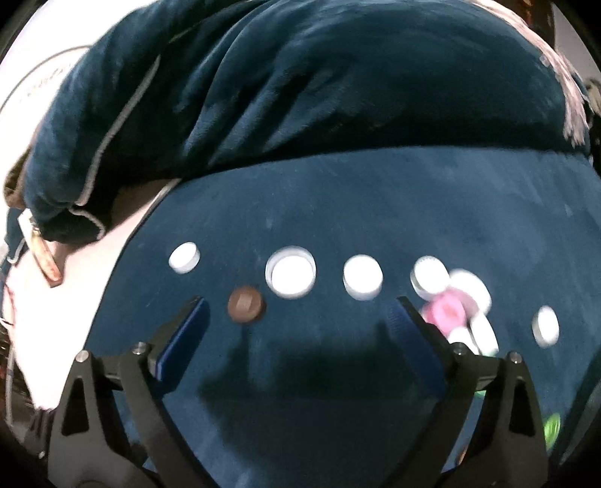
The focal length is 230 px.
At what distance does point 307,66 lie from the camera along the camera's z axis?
0.705ft

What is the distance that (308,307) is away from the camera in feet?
0.57

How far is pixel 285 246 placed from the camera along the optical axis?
216mm

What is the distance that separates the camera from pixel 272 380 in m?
0.14

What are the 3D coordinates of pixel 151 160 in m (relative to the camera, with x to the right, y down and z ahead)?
(-0.233, -0.126, 0.301)

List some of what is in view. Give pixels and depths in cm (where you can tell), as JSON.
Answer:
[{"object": "clear lid", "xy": [291, 276]}, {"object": "brown cap", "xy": [246, 303], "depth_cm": 17.1}, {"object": "pink cap", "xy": [445, 312], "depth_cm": 12.9}, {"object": "white cap", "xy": [363, 277], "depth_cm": 16.9}, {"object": "green cap", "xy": [551, 428]}]

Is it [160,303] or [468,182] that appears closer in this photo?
[160,303]

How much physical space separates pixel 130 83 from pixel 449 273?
1.304 ft

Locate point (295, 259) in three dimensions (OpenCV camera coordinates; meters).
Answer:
(-0.001, 0.017, 0.195)

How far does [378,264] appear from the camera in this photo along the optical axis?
0.19 meters

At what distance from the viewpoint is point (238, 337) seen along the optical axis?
0.542ft

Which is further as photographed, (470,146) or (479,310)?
(470,146)

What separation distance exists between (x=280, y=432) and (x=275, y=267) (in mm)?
133

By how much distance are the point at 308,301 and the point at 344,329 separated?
0.04m

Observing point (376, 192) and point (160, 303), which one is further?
point (376, 192)

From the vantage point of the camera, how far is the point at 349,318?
162 mm

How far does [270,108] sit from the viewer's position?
0.842ft
